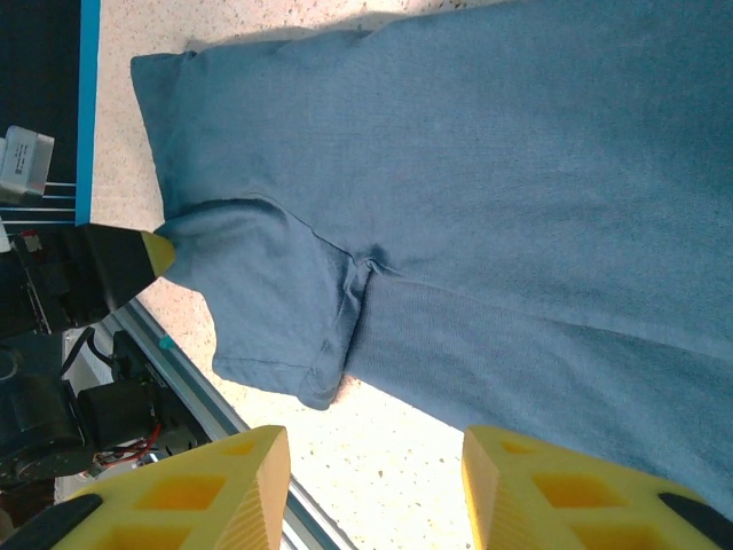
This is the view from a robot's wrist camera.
> distance from camera to the point at (236, 452)? Answer in centimetres. A rough figure will do.
around 8 centimeters
> Range to the point at (667, 56)? Answer in centimetres. A rough figure will do.
around 16 centimeters
> Under 8 centimeters from the camera, the point at (708, 23)? Write 1 for yes and 0 for no.
0
> does the point at (44, 347) sit closer to the lens than the point at (495, 474) does
Write 1 for yes and 0 for no.
0
> Depth-wise, how much farther is the point at (89, 211) than the point at (196, 128)? Answer in centimetres. A rough figure will do.
around 23 centimeters
> How far is the point at (236, 452) from the point at (196, 128)? Answer in centimetres. A rough figure will do.
around 31 centimeters
> Quick check: how far is the point at (708, 23) from the point at (44, 347)? Answer in centimetres. A rough figure will do.
around 83 centimeters
